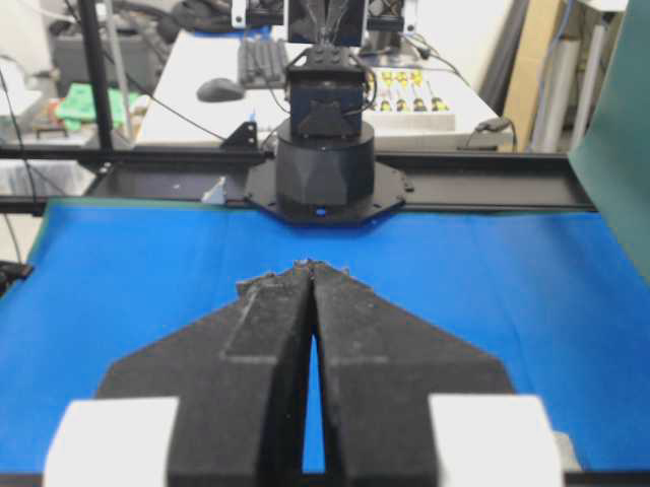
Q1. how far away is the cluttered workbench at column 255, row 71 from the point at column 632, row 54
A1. 0.915 m.

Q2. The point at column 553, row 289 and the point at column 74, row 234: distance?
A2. 0.541 m.

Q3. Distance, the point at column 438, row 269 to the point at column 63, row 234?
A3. 0.435 m.

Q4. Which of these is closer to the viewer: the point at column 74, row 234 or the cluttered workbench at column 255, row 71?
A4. The point at column 74, row 234.

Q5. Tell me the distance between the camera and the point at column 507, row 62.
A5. 2.426 m.

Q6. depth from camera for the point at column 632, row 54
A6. 0.749 m.

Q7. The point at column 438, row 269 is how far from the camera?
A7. 0.721 m.

